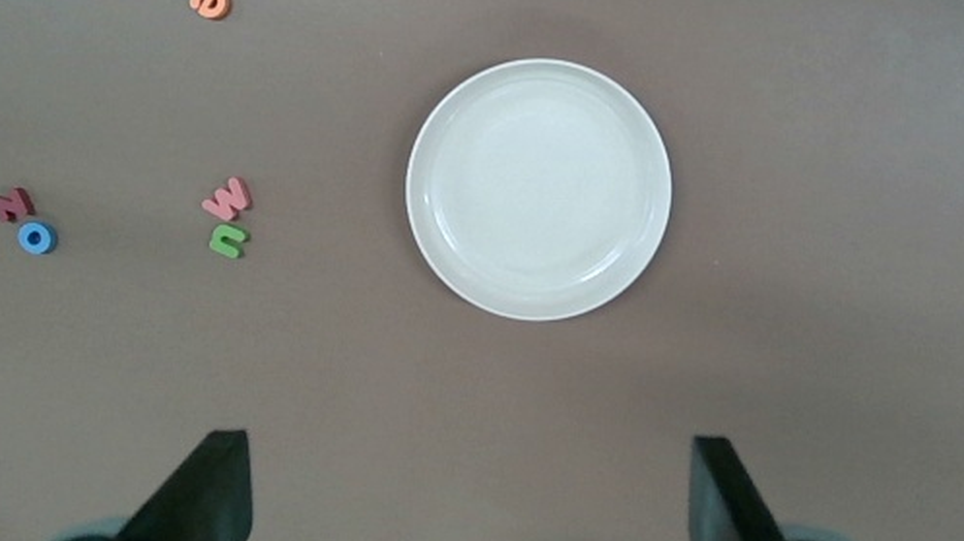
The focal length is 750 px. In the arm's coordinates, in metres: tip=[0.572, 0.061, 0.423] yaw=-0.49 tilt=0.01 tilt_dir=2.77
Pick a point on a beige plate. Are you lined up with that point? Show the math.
Beige plate: at (540, 189)
Where the gripper would land: (512, 193)
Gap right in the picture: about 0.022 m
Gap up in the picture: about 0.003 m
Picture right, in the arm's axes = (cos(yaw), sin(yaw)) = (cos(-0.49), sin(-0.49)) = (0.882, -0.471)
Picture up, in the arm's axes = (-sin(yaw), cos(yaw)) = (0.471, 0.882)
Move = gap right * picture right + gap up * picture up = 0.022 * (0.882, -0.471) + 0.003 * (0.471, 0.882) = (0.021, -0.008) m
Target = tip + move = (0.572, 0.061) + (0.021, -0.008) = (0.593, 0.053) m
Distance to move = sqrt(0.021^2 + (-0.008)^2) = 0.022 m
Lined up (within 0.02 m)? 0.022 >= 0.02, so no
